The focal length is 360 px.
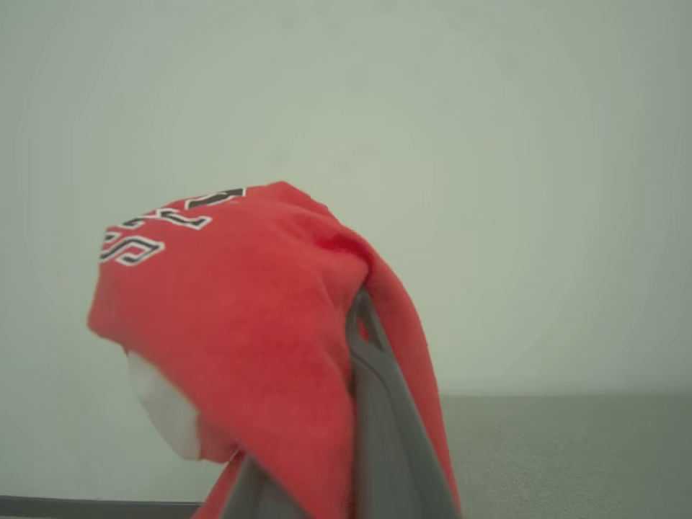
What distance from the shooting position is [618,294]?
21.15 inches

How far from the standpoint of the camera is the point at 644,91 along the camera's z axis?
0.468 m

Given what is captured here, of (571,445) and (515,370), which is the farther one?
(515,370)

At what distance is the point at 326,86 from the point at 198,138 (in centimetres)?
18.6

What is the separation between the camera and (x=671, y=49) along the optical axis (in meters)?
0.455

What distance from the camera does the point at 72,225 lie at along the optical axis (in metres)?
0.523

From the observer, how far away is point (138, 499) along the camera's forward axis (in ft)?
2.153

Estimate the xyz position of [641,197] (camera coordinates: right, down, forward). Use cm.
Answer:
(43.5, -9.2, 50.2)

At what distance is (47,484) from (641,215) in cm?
115.6

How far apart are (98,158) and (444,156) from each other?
1.565 ft

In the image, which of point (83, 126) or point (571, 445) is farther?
point (83, 126)

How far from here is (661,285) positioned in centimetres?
53.4

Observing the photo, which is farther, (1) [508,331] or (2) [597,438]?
(1) [508,331]

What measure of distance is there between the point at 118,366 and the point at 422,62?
65.5 cm

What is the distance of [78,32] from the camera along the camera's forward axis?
45.6 centimetres

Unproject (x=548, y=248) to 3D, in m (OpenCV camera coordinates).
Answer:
(0.306, -0.017, 0.523)

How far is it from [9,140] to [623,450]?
903 millimetres

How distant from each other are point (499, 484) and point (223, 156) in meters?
0.526

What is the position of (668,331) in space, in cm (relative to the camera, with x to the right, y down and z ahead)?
(54.6, 12.1, 55.5)

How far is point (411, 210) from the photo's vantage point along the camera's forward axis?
0.515 m

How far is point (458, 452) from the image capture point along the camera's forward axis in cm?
39.5
